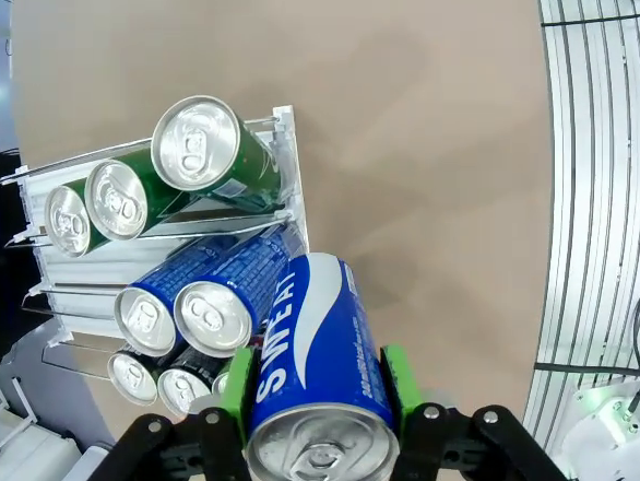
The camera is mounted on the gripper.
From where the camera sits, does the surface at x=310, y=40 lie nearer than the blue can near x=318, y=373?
No
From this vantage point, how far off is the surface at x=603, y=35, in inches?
I'd estimate 14 in.
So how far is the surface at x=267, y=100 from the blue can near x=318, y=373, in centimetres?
I get 27 cm.
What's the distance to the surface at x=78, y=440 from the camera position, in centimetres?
Its depth is about 201 cm.
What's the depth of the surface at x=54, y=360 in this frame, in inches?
The surface at x=54, y=360 sits about 71 in away.
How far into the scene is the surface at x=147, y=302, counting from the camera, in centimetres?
Roughly 24 cm from the viewpoint.
